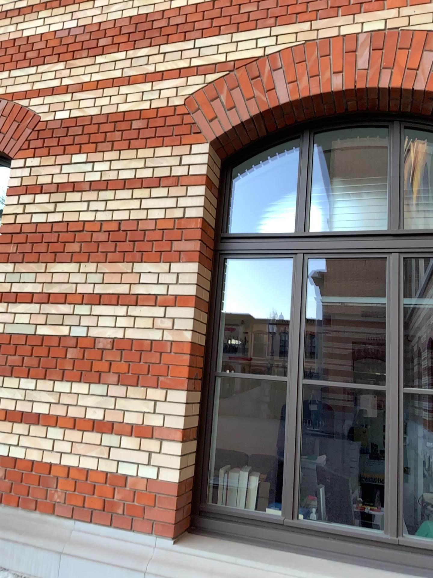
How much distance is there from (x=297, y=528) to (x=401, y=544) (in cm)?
53

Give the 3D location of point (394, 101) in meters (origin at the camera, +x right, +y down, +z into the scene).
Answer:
(1.07, -1.08, 2.86)

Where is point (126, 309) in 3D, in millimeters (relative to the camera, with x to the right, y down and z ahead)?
(-559, 166, 2996)

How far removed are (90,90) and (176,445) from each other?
2536mm

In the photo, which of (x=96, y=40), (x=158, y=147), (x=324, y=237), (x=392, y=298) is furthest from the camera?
(x=96, y=40)

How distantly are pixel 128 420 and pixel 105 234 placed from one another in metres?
1.19

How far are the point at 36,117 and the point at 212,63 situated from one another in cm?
141

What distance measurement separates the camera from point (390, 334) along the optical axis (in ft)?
8.93

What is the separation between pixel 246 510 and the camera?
305 cm

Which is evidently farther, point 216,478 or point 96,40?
point 96,40

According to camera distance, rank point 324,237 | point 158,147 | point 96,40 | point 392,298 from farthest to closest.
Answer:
1. point 96,40
2. point 158,147
3. point 324,237
4. point 392,298

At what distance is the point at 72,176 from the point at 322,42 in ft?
6.13

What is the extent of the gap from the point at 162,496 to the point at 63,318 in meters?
1.27

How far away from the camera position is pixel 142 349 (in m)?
2.91

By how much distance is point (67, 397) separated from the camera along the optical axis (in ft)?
9.82

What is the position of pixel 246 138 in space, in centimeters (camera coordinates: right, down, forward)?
(20, -98, 323)

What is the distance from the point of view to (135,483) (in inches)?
108

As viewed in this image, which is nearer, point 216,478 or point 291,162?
point 216,478

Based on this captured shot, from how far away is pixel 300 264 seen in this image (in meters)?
2.99

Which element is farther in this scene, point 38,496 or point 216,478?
point 216,478

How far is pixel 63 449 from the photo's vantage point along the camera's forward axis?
2.92m

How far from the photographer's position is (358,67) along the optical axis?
2863mm

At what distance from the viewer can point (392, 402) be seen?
104 inches
